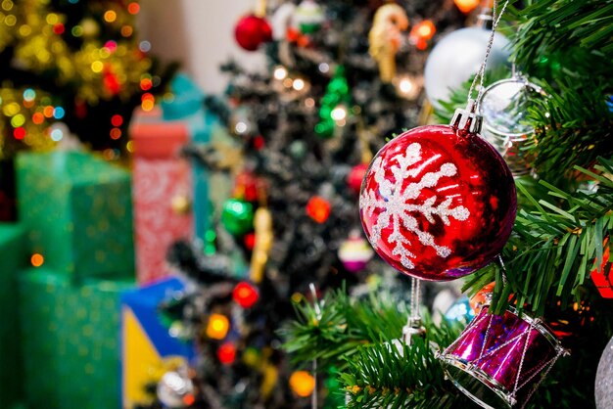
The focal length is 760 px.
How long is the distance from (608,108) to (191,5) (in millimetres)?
2194

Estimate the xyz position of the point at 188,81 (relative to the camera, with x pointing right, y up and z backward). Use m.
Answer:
(-0.35, 0.37, -2.27)

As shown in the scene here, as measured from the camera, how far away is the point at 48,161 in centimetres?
231

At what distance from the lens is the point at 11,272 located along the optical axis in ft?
7.64

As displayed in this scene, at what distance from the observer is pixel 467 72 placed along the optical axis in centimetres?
61

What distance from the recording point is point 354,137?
1371 millimetres

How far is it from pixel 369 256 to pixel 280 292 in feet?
0.81

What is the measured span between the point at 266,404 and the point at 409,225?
1.22 m

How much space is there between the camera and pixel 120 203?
90.3 inches

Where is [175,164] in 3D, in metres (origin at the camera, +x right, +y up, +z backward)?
(-0.35, 0.11, -2.05)

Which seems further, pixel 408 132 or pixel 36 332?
pixel 36 332

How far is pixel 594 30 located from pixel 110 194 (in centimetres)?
196

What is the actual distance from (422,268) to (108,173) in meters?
2.00

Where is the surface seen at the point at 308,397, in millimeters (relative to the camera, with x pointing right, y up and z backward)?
(5, -370, -1452)

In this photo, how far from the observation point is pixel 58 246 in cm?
227

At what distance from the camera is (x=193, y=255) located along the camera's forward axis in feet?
5.15

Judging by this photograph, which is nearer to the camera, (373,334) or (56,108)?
(373,334)

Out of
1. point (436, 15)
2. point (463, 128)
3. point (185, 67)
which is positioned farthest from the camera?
point (185, 67)

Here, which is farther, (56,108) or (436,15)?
(56,108)

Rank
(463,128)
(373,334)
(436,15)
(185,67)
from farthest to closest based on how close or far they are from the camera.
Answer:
(185,67) → (436,15) → (373,334) → (463,128)

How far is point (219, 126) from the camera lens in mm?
1892

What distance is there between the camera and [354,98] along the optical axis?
1.36 metres

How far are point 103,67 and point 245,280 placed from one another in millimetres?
1211
